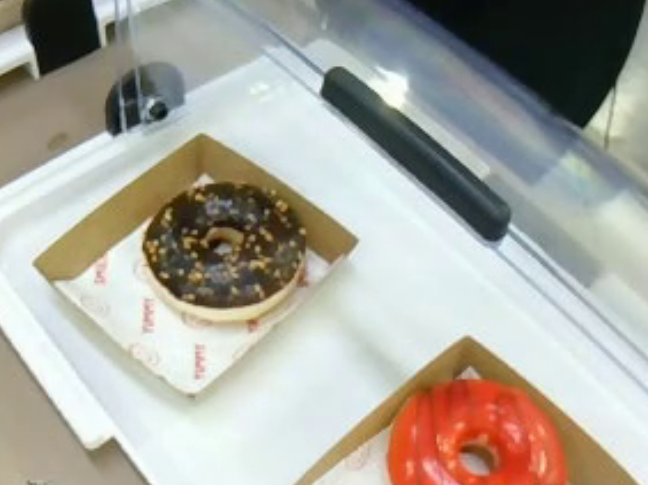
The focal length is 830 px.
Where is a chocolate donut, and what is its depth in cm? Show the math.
Position in the image: (226, 244)
Edge pixels: (143, 251), (304, 251)
Apparent span = 304 − 143 = 161 px
Physical span ≈ 9.3 cm
Depth = focal length × physical span ÷ apparent span = 830 × 9.3 ÷ 161 = 47.9 cm
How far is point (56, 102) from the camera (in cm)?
58.0
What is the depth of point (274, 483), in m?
0.426
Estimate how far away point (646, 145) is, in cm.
183.9
